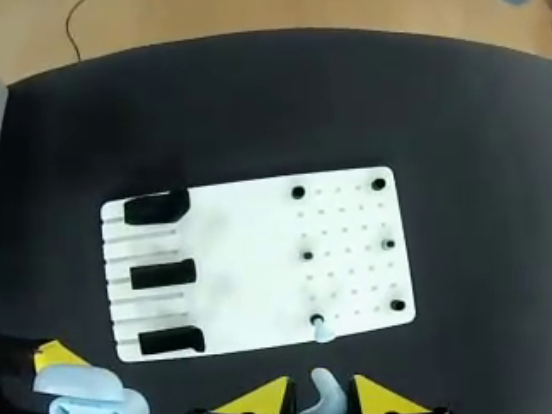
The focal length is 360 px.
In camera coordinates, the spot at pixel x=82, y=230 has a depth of 0.340 meters.
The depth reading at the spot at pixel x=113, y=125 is 0.364 meters.
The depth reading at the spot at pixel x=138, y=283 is 0.302 meters.
